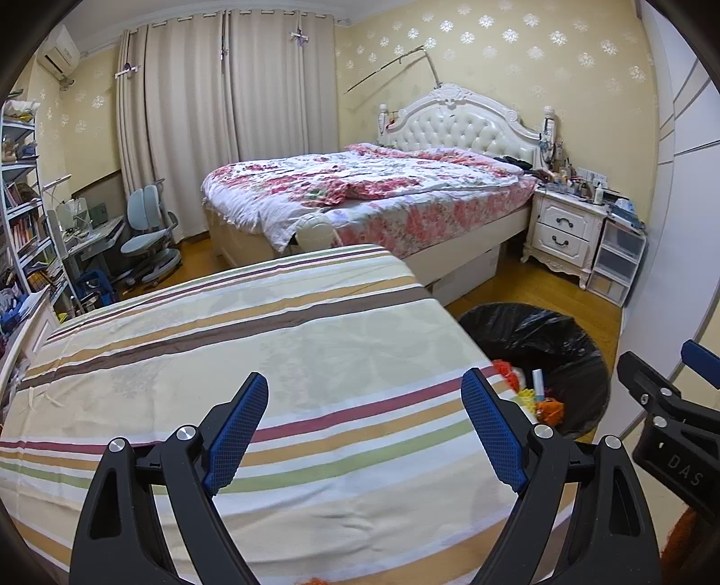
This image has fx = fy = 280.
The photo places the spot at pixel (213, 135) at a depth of 2.06 metres.
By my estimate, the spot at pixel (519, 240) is 1.81 metres from the camera.
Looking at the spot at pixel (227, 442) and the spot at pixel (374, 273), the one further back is the spot at pixel (374, 273).
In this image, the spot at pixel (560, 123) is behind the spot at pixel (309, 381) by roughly 1.13 metres.
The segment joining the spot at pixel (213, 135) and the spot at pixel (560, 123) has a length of 3.08 metres.
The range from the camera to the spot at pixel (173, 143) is 1.84 metres.
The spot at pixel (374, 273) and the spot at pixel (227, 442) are 0.34 metres apart.
